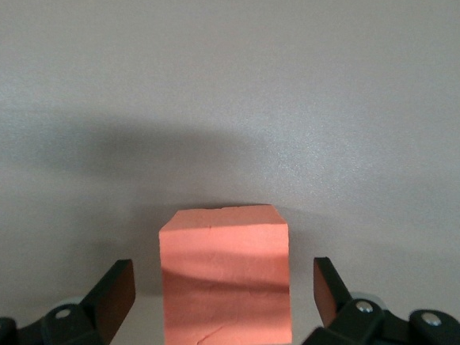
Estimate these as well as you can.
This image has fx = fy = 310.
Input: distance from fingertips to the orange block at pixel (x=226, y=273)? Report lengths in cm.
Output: Approximately 3.0 cm
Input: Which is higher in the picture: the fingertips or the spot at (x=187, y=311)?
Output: The fingertips
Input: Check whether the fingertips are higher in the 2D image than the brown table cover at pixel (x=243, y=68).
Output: No
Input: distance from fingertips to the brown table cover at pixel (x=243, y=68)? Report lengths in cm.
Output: Approximately 12.1 cm
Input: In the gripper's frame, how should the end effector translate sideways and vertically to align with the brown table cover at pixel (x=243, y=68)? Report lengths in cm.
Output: Right 1.0 cm, up 11.1 cm
